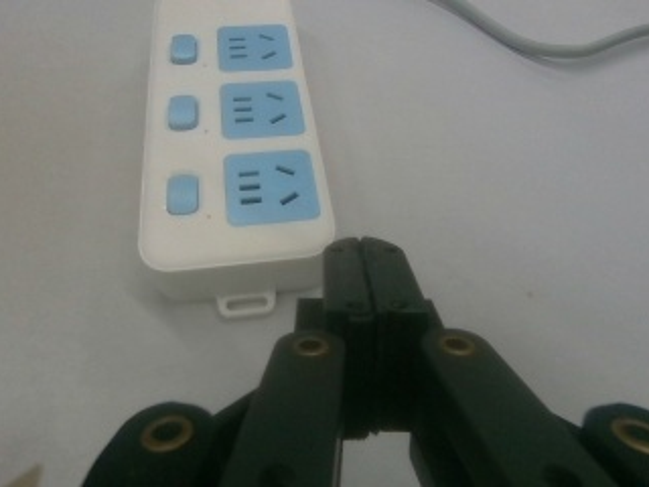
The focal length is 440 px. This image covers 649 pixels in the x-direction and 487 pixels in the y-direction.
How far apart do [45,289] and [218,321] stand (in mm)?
70

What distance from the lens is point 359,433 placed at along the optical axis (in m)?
0.08

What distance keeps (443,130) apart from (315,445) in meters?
0.21

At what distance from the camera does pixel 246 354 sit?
0.543 ft

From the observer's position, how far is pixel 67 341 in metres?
0.16

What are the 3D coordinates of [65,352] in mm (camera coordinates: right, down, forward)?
(-95, 40, 160)

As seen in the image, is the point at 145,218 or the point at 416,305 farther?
the point at 145,218

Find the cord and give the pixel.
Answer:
[579, 49]

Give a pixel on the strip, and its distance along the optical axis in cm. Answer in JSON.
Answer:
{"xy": [226, 153], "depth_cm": 17.6}

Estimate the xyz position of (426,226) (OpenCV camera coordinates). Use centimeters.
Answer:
(4.6, -0.8, 20.1)

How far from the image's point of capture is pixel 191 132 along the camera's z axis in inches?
7.10

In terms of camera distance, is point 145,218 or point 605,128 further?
point 605,128

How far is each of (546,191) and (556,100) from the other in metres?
0.07

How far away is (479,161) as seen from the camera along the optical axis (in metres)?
0.22

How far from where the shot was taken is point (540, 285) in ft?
0.62

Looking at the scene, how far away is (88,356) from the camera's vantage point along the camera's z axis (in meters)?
0.16

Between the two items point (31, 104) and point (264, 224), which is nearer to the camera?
point (264, 224)

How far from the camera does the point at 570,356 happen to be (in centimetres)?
17.5

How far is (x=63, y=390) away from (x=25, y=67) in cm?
18.0
